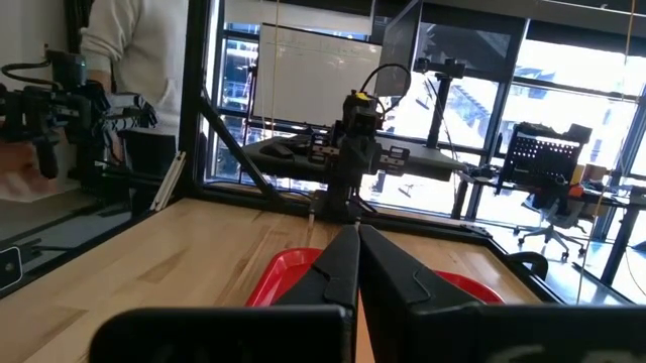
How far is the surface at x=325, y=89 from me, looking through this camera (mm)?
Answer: 3323 mm
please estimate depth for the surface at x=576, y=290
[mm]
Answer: 2662 mm
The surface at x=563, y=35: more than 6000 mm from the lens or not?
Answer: No
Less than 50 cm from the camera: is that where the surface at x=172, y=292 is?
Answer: Yes
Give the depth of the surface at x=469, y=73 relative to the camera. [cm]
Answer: 351.2 cm
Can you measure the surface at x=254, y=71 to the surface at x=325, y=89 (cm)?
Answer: 75.5 cm
